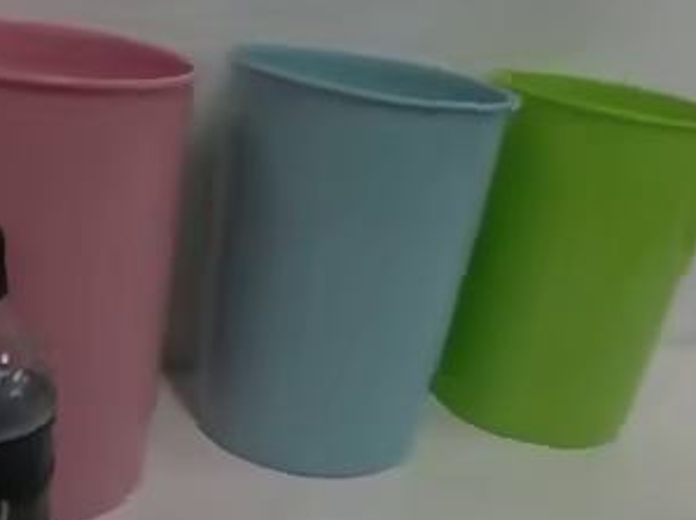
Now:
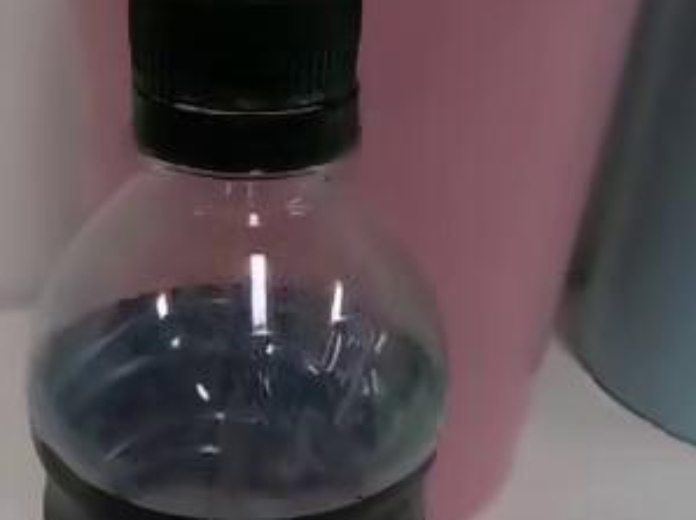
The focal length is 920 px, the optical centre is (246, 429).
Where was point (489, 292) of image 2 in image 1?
[105, 367]
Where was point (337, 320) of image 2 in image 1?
[2, 364]
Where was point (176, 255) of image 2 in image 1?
out of view
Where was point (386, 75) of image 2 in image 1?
[35, 254]
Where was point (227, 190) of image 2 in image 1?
out of view
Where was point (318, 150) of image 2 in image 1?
out of view
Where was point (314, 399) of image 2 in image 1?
out of view
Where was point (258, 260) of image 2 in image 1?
out of view
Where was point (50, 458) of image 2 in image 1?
out of view
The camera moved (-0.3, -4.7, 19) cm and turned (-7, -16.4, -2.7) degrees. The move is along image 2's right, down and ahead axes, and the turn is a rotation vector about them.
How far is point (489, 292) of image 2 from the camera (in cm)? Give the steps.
In image 1: (105, 367)
Lens distortion: small
Corrected for the turn = (105, 367) rotated by (7, 16.4, 2.7) degrees = (376, 252)
Disparity in x = 376 − 489 = -113 px
Pixels from centre = 376 − 246 = 130 px
Depth = (focal length × move right − pixels from centre × move ahead) ÷ disparity = (920 × (-0.3) − 130 × 19) ÷ (-113) = (-276 − 2470) ÷ (-113) = -2746 ÷ (-113) = 24.3 cm
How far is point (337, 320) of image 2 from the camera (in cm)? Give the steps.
In image 1: (2, 364)
Lens distortion: small
Corrected for the turn = (2, 364) rotated by (7, 16.4, 2.7) degrees = (275, 248)
Disparity in y = 248 − 320 = -72 px
Pixels from centre = 248 − 429 = -181 px
Depth = (focal length × move down − pixels from centre × move ahead) ÷ disparity = (920 × (-4.7) − (-181) × 19) ÷ (-72) = (-4324 − (-3439)) ÷ (-72) = -885 ÷ (-72) = 12.3 cm
